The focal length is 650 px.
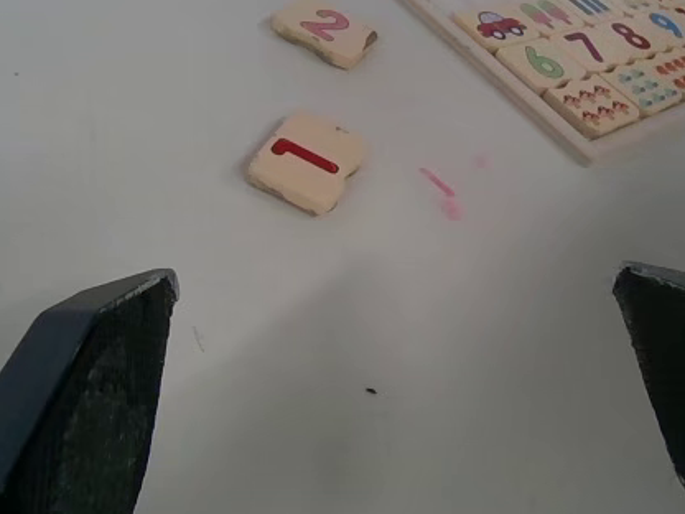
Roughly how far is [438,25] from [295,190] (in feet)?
0.418

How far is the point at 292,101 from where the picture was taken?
21.5cm

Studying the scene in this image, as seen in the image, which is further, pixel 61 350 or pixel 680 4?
pixel 680 4

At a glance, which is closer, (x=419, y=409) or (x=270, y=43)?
(x=419, y=409)

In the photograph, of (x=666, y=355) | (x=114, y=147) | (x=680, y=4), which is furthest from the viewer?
(x=680, y=4)

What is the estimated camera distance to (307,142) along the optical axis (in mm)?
199

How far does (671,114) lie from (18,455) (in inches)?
11.38

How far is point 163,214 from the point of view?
0.171 m

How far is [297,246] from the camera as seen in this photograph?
0.583 ft

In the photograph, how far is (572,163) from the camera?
0.781ft

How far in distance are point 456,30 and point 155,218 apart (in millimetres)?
165

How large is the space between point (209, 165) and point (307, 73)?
61mm

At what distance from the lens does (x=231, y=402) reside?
14.5 cm

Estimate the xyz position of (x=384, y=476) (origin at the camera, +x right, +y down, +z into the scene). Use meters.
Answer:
(0.009, 0.048, 0.144)

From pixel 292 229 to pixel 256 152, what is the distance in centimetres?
3.1

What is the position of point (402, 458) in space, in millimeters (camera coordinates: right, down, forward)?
(13, 45, 148)

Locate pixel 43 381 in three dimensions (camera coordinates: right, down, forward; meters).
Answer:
(-0.029, 0.012, 0.064)

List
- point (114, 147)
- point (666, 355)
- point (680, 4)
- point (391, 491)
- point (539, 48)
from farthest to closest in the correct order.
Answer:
point (680, 4) → point (539, 48) → point (114, 147) → point (391, 491) → point (666, 355)

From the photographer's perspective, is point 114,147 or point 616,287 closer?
point 616,287

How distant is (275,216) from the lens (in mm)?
182

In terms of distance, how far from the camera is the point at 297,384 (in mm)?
152

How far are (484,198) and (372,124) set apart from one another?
4.5 cm

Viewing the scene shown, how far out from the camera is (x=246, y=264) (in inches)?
6.66
